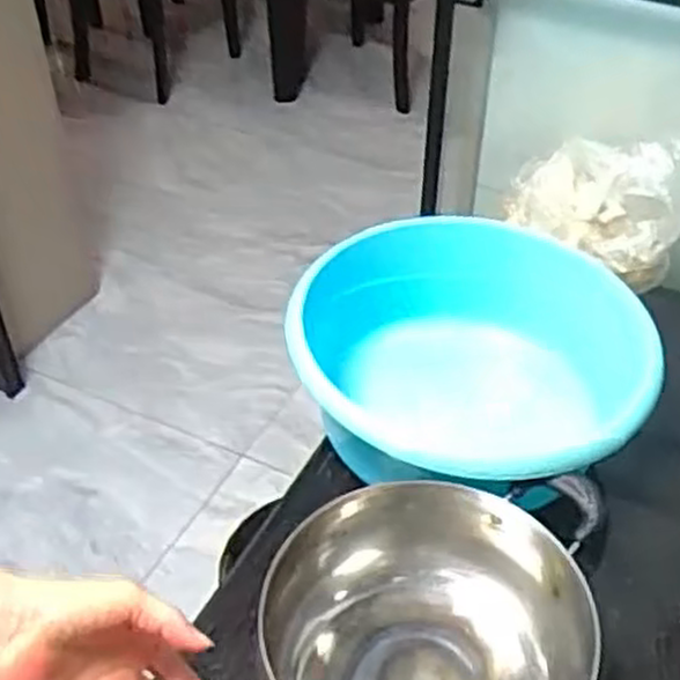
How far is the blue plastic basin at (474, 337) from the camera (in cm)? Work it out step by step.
Edge pixels: (287, 354), (664, 354)
True size ≈ 32.9 cm
Size in pixels = 664 - 287 = 377 px
Focal length ≈ 890 px
Depth = focal length × true size / size in pixels = 890 × 32.9 / 377 = 77.7 cm
